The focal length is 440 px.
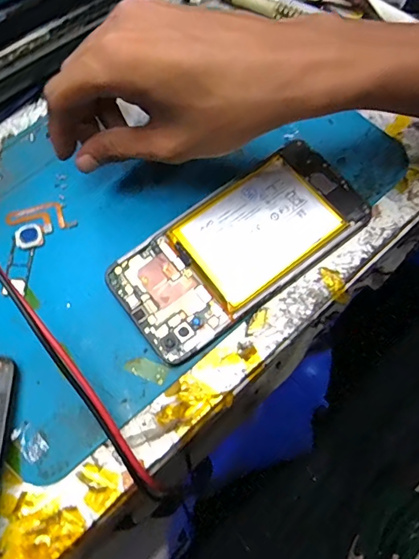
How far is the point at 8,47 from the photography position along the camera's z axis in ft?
0.885

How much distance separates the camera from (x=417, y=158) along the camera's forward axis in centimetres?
28.6

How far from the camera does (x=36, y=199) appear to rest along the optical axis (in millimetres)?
285

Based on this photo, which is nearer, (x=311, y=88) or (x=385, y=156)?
(x=311, y=88)

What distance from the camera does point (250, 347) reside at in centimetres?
24.8

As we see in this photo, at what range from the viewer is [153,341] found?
24.5cm

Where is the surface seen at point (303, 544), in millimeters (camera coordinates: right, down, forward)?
(99, 278, 461)

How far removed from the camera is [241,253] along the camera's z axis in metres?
0.258

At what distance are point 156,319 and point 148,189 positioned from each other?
8.8 cm

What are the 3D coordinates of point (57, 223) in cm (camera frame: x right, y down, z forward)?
(-9.6, -3.6, 27.8)

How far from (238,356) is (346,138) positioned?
160mm

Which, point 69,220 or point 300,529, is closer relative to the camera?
point 69,220

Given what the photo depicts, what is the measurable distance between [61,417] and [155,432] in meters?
0.052

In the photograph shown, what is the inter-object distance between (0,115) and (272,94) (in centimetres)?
20.7

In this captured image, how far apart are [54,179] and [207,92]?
0.138 metres

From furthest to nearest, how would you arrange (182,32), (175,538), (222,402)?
(175,538) > (222,402) > (182,32)

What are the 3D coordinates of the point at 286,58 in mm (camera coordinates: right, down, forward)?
(34, -98, 195)

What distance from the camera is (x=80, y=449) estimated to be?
9.11 inches

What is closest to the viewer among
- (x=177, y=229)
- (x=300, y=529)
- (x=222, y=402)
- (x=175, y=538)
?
(x=222, y=402)

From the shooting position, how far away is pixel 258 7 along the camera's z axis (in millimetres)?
328

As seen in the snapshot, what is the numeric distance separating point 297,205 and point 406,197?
2.80 inches

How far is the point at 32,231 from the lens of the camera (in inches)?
10.85
